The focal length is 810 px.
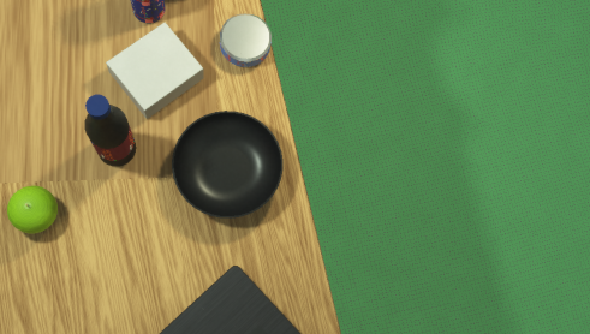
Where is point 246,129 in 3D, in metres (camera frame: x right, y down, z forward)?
(-0.077, -0.061, 1.304)

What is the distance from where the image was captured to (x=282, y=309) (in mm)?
1264

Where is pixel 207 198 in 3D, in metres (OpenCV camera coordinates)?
(-0.138, 0.050, 1.279)

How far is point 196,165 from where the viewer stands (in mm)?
1295

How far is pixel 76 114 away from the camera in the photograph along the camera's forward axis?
1300 mm

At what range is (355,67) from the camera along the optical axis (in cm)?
226.4

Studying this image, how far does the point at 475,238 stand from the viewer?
7.181 feet

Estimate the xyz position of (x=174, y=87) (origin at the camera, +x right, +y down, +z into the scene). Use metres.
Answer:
(-0.189, -0.126, 1.274)

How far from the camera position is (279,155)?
128.0 cm

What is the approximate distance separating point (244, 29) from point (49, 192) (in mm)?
400

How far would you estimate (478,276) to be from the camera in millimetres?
2166

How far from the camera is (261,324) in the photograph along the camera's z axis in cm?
124.4

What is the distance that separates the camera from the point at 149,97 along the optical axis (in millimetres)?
1266
